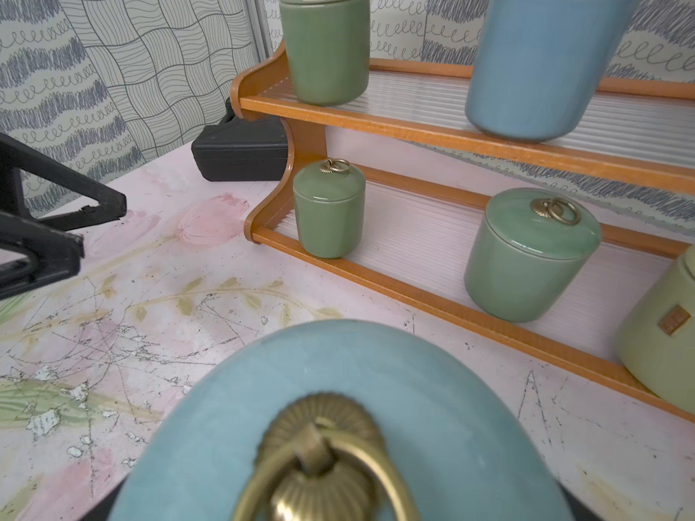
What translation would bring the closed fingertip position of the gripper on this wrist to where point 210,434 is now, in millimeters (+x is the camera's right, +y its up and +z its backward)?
(-22, 17, 40)

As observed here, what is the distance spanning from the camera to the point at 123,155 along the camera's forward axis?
531 millimetres

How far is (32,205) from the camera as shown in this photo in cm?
45.7

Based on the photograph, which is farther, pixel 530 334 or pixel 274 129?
pixel 274 129

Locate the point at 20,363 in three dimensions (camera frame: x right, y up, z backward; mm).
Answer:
(-338, -99, -284)

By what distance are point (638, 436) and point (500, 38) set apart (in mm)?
283

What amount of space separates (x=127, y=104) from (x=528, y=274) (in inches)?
26.08

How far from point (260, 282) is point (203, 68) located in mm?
502

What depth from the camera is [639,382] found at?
0.769 feet

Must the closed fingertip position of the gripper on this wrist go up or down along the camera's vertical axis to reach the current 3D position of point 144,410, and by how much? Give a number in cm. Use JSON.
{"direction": "down", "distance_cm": 7.6}

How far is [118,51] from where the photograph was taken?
1.524 ft

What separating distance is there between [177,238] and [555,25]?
0.430 m

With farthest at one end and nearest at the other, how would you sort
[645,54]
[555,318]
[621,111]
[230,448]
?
[645,54] → [555,318] → [621,111] → [230,448]

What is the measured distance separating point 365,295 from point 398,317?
0.138 feet

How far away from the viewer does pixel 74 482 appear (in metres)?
0.221

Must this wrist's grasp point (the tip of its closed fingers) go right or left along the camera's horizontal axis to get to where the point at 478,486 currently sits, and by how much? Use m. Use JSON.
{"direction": "right", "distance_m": 0.026}

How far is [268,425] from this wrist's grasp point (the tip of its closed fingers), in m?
0.045

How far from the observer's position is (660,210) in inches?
15.55

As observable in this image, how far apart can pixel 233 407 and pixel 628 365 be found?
0.993 feet

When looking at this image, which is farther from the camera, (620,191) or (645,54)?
(620,191)

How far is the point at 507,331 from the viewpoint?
0.868 ft

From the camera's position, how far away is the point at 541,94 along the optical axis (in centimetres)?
17.9

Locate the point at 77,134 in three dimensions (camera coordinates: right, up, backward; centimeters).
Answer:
(-45.9, 20.0, -46.6)

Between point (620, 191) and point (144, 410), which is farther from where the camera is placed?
point (620, 191)

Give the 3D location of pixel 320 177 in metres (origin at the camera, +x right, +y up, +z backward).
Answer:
(-0.027, 0.075, -0.282)

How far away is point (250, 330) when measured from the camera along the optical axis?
30.1cm

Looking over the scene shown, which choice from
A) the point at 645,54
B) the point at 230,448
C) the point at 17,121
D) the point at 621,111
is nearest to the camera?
the point at 230,448
